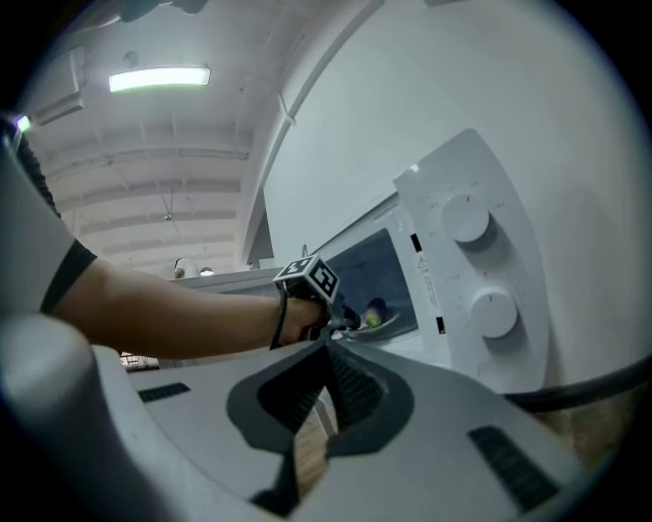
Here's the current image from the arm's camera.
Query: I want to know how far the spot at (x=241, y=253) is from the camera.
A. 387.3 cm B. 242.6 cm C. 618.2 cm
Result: A.
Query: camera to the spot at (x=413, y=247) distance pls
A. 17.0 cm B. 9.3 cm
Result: A.
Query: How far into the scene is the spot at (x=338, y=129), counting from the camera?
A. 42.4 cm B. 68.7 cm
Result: B.
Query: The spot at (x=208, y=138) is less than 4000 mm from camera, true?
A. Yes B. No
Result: A.
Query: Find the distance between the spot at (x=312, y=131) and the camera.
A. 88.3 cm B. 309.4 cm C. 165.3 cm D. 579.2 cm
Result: A.
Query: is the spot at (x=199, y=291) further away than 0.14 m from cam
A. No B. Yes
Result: B.
